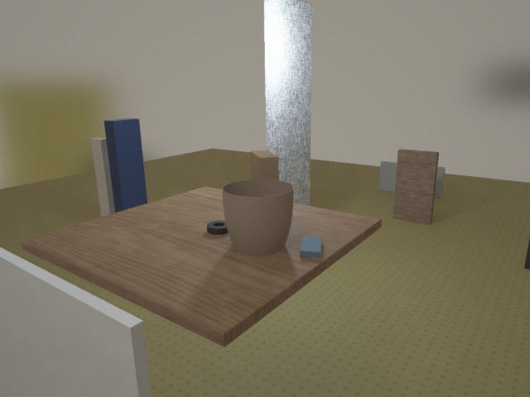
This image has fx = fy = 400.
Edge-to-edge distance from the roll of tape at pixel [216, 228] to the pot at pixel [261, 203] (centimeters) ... 5.6cm
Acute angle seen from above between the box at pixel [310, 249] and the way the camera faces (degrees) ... 11°
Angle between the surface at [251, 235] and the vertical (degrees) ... 10°
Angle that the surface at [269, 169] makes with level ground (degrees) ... 90°
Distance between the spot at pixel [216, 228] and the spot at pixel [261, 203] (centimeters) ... 25.2cm
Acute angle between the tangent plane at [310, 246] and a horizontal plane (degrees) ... 0°
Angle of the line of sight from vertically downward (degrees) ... 74°
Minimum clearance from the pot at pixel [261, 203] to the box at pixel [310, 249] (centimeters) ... 3.9cm
